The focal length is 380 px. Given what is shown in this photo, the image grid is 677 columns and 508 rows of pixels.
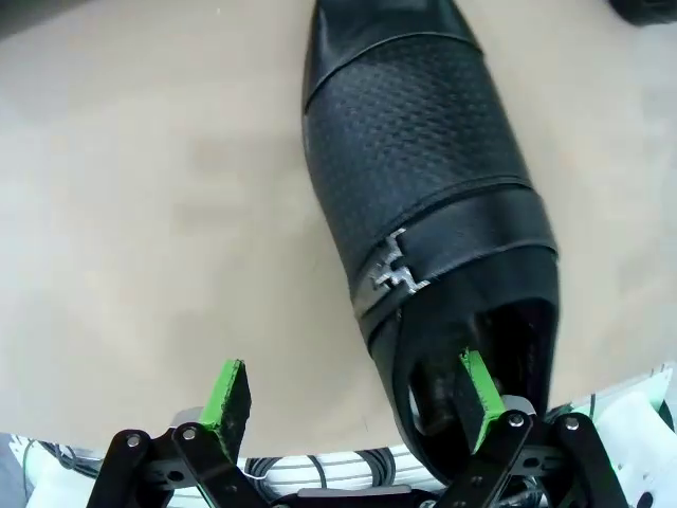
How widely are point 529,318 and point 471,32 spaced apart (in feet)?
0.461

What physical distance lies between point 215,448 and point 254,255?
0.126m

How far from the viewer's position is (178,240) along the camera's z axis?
196 mm

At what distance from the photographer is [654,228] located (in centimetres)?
21.9

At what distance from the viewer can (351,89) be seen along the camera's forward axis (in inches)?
5.93

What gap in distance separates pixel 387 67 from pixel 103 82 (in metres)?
0.156

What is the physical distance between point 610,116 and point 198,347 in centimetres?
30.4

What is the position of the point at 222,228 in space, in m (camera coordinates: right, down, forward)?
(-0.062, -0.016, 0.196)

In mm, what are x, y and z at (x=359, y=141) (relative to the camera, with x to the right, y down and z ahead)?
(8, -47, 148)

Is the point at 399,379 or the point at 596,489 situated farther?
the point at 399,379

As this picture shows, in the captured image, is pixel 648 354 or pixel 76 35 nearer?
pixel 76 35

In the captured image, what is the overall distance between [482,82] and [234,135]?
12.4 cm

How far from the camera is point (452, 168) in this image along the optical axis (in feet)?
0.434

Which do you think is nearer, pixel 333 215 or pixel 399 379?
pixel 399 379

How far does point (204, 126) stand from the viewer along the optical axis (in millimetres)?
183

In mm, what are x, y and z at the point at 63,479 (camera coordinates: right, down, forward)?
(-376, 304, 358)

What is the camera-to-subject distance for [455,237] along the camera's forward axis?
0.408ft

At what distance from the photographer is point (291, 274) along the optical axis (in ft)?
0.675

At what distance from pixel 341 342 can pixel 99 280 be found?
0.490ft

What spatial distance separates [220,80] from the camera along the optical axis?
17.8 cm

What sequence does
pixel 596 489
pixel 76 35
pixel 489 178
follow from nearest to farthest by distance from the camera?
pixel 596 489
pixel 489 178
pixel 76 35

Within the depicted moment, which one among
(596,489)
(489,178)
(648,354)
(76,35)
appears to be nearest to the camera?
(596,489)

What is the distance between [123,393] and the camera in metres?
0.216
